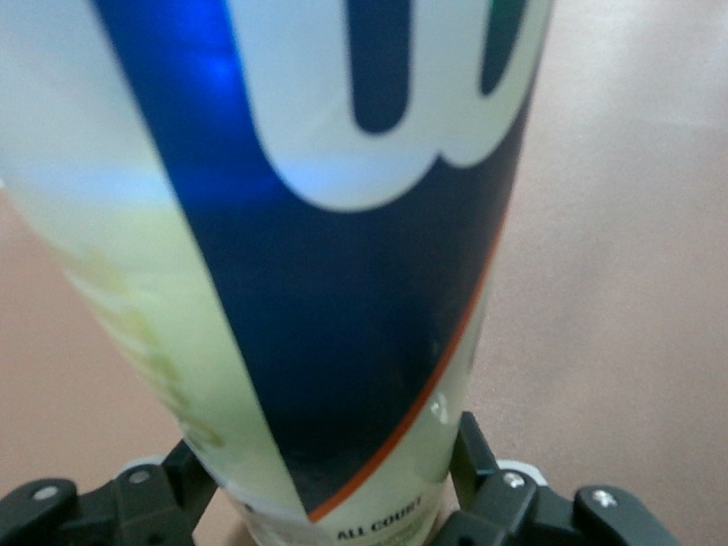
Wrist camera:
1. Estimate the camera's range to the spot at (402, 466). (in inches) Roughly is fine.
4 in
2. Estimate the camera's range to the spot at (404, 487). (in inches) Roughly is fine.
4 in
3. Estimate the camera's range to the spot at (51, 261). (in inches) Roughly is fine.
12 in
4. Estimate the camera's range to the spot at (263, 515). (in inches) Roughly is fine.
4 in
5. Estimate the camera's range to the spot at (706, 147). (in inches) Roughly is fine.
13 in
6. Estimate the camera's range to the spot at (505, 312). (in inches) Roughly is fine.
9 in
